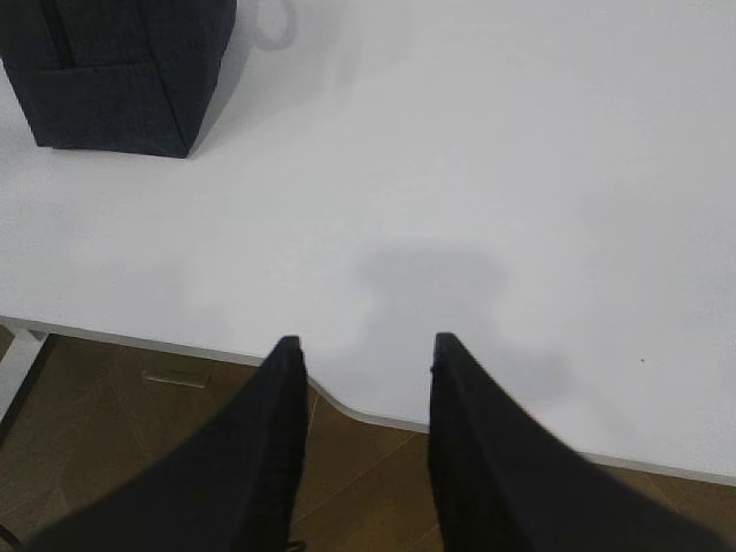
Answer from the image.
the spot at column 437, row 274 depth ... 0.406 m
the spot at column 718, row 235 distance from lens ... 0.430 m
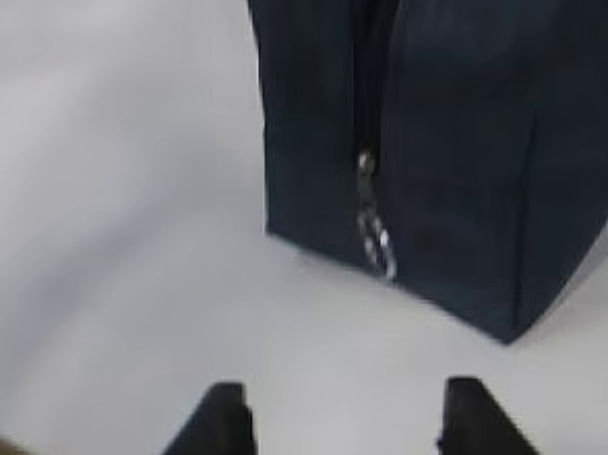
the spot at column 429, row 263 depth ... 0.396 m
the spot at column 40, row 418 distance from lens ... 0.441 m
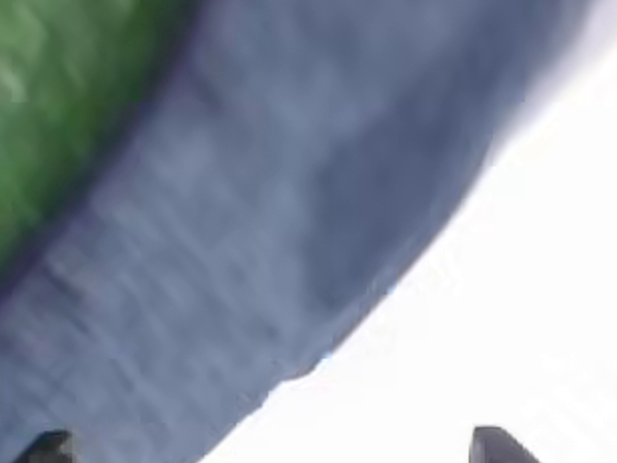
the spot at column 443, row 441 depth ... 0.270 m
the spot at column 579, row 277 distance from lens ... 0.245 m
